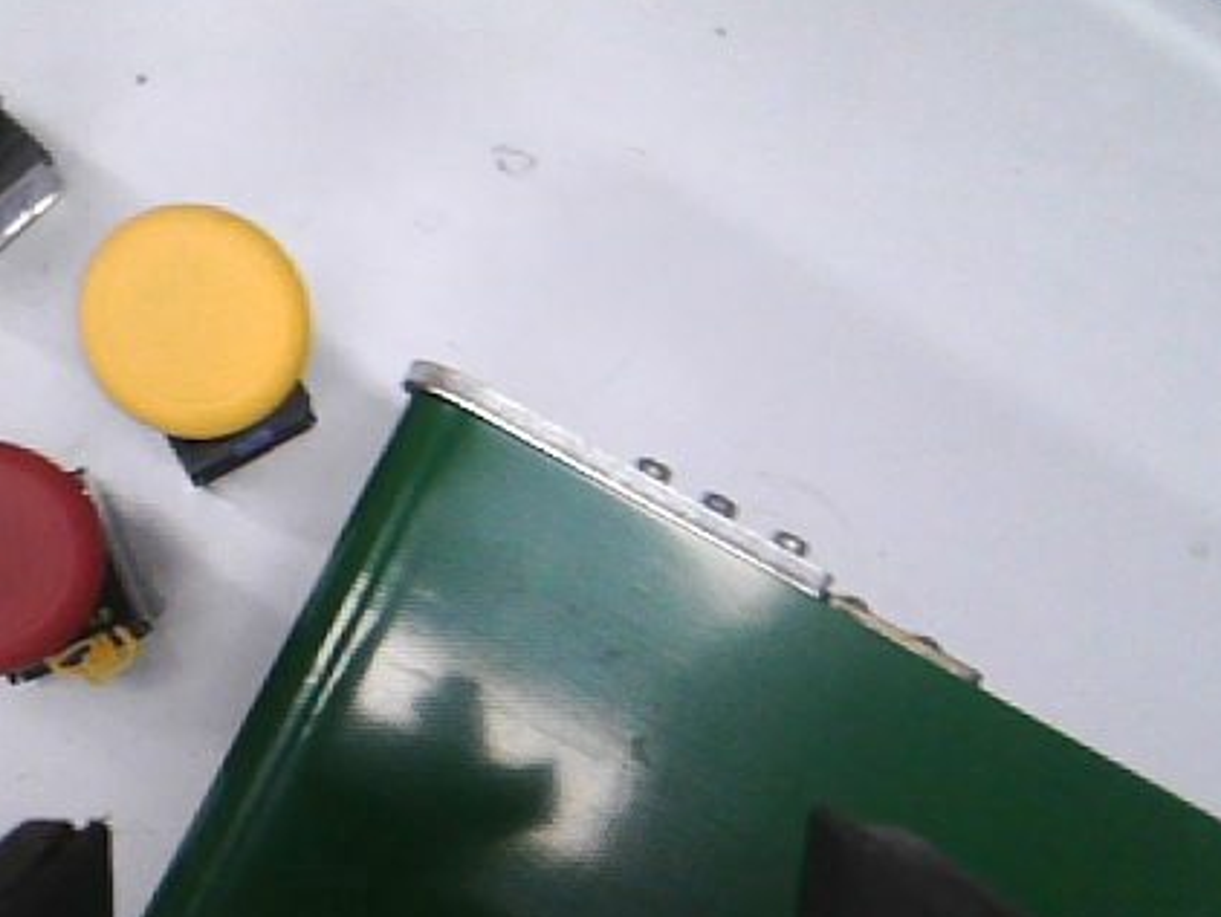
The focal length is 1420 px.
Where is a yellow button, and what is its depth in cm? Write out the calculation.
Location: (192, 296)
Endpoints: (195, 206), (195, 438)
Span in the image = 438 − 206 = 232 px
Physical span ≈ 3.8 cm
Depth = focal length × physical span / span in the image = 1420 × 3.8 / 232 = 23.3 cm
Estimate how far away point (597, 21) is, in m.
0.32
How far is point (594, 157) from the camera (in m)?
0.32
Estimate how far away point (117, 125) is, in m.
0.30
